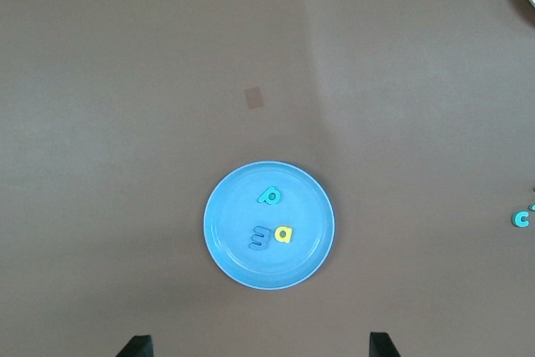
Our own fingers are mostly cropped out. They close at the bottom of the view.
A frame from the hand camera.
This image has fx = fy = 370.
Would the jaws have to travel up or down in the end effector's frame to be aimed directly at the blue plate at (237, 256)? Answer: The gripper should go down.
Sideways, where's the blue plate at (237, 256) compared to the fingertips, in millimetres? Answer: 67 millimetres left, approximately.
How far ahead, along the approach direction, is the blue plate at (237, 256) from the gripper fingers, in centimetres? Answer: Estimated 40.5 centimetres.
